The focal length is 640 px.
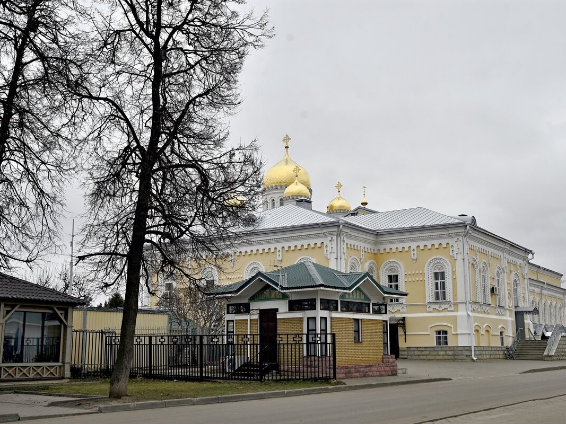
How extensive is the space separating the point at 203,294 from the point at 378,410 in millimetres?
7504

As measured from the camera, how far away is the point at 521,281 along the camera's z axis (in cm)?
5042

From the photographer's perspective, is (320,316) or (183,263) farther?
(320,316)

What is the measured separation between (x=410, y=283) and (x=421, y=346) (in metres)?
4.03

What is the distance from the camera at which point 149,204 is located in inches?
616

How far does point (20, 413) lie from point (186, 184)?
6.57 metres

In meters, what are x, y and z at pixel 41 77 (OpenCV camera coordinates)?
(-5.33, -2.96, 14.10)

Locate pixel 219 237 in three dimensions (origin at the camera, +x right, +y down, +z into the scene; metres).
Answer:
(-1.64, 0.65, 16.57)

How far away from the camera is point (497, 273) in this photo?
45.3 metres

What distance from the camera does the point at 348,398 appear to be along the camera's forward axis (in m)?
15.9

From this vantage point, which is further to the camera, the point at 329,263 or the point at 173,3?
the point at 329,263

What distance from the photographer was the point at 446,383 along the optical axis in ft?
71.8

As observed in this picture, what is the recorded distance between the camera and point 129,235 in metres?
16.3

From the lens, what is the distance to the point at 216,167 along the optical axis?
16.4 m

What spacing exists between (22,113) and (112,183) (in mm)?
3307

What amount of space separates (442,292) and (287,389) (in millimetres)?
24652

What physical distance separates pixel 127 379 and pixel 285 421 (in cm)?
548

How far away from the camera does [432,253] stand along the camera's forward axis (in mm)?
40727

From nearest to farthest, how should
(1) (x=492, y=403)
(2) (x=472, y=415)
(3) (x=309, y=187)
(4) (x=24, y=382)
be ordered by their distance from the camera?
(2) (x=472, y=415) < (1) (x=492, y=403) < (4) (x=24, y=382) < (3) (x=309, y=187)

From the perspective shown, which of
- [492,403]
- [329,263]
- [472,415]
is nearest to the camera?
[472,415]

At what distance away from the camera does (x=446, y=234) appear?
40268 millimetres

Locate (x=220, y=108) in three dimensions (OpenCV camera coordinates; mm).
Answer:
(-1633, -2728, 16885)

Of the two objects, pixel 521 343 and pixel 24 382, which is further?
pixel 521 343
